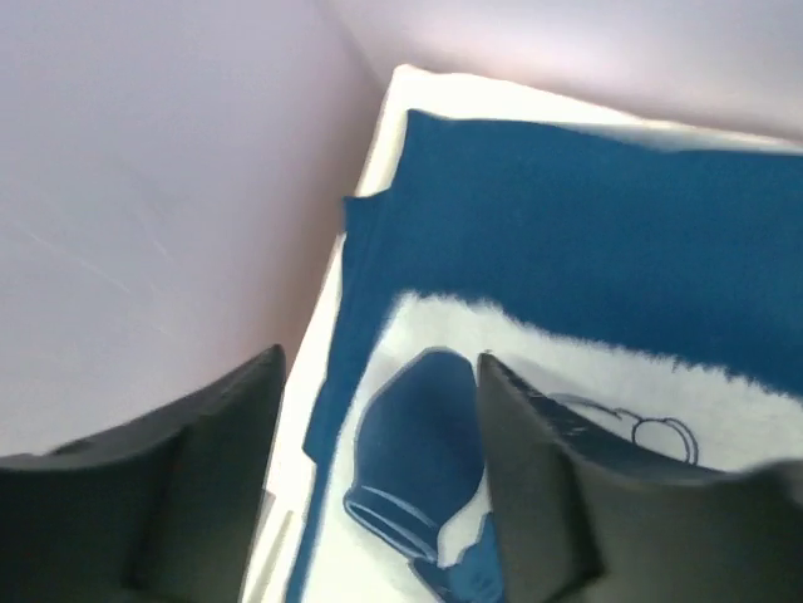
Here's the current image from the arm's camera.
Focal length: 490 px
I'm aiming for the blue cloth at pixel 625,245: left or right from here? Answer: Right.
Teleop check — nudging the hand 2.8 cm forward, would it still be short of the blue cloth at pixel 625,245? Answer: Yep.
